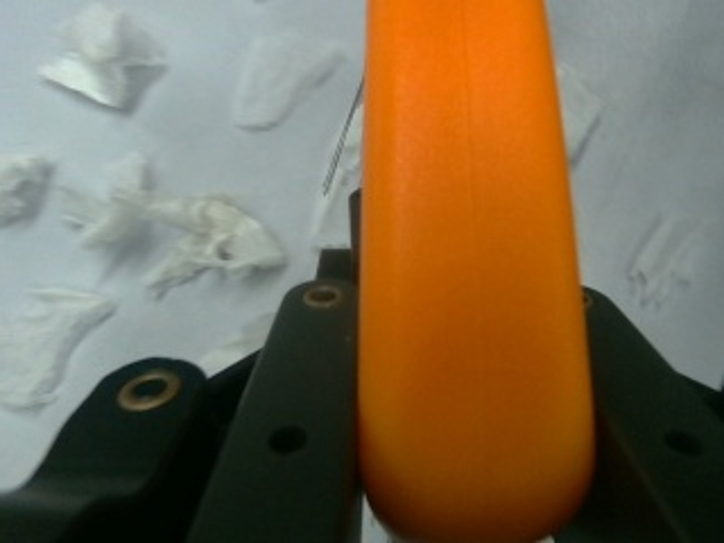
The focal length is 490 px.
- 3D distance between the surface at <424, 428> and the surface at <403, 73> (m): 0.051
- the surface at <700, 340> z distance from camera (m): 0.171
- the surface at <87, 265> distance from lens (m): 0.198
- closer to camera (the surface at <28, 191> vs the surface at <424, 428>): surface at <424, 428>
